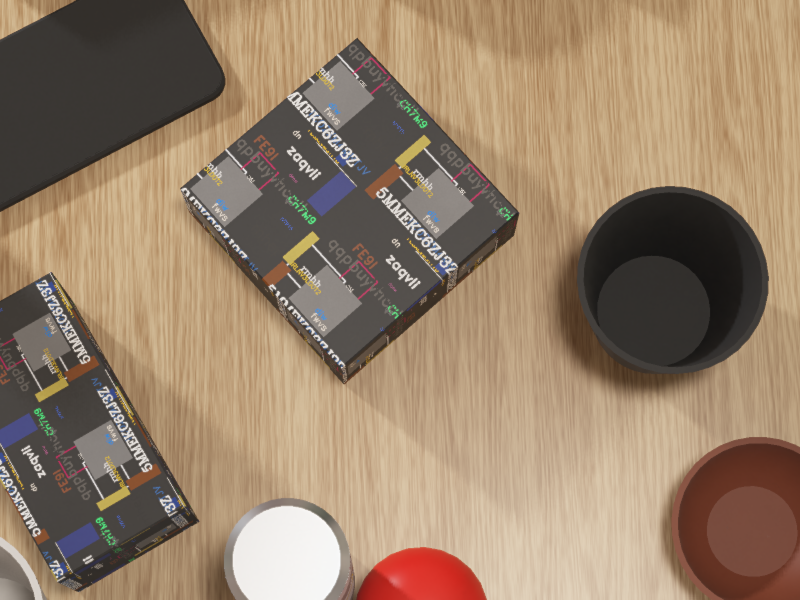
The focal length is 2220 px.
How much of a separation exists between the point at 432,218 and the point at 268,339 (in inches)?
4.15

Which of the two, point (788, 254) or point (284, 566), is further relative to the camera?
point (788, 254)

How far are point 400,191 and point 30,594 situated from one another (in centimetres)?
26.0

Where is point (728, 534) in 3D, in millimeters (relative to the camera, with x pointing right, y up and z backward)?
(157, -112, -1060)

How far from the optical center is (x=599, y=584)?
105.9 centimetres

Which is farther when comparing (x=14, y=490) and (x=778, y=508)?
(x=778, y=508)

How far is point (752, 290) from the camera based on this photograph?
1.019 m

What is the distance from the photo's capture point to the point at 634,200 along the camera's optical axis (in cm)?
101.4

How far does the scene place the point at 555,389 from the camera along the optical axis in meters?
1.077

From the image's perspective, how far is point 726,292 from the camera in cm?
105.6

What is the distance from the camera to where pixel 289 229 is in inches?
41.00

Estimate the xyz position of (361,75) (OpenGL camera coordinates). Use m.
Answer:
(-0.018, 0.107, -1.056)

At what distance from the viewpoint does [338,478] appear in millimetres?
1068

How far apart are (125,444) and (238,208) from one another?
0.414 ft

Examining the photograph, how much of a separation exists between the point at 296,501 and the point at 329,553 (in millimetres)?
26

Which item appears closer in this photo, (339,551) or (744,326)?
(339,551)

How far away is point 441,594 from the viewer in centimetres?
100.2
